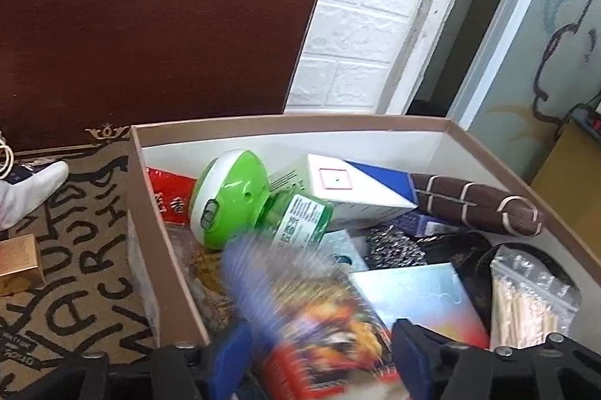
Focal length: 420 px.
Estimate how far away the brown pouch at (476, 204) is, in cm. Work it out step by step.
Actual size ≈ 3.6 cm
Edge pixels: (471, 228), (481, 184)
Apparent size = sqrt((481 - 471)^2 + (228 - 184)^2) = 45 px
Depth = focal length * actual size / apparent size = 420 * 3.6 / 45 = 33.6 cm
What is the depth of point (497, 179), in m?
0.363
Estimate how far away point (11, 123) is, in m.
0.306
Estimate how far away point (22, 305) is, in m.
0.237
